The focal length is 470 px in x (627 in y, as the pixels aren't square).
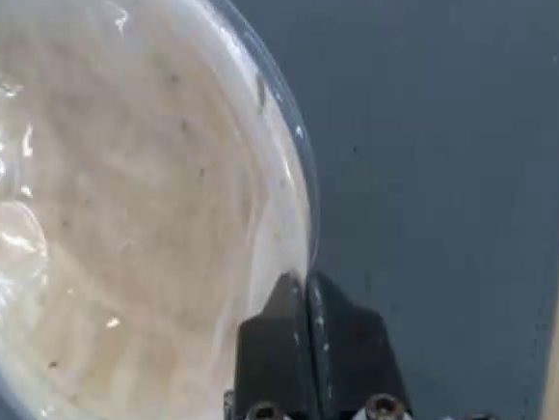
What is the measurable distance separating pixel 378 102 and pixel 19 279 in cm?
16.6

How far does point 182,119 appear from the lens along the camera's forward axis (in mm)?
163

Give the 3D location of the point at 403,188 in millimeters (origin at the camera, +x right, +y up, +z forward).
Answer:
(49, 6, 189)

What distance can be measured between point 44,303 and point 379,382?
0.136m

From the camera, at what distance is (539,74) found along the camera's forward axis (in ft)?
0.584

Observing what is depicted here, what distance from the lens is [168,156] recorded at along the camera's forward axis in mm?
169

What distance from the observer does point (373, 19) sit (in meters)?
0.268

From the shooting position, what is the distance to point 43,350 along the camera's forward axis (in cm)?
17.4

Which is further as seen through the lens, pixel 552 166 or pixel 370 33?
pixel 370 33

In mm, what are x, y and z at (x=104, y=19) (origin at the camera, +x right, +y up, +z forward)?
(-57, 46, 155)

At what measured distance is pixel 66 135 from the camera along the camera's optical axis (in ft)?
0.569

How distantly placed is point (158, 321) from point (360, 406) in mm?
101

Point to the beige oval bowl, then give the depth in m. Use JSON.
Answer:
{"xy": [111, 193], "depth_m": 0.176}

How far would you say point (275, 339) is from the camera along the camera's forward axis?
4.63 inches

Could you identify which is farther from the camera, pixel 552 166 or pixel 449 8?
pixel 449 8

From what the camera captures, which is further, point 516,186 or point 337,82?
point 337,82

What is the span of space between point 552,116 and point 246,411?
0.436 ft

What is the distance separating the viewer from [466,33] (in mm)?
214
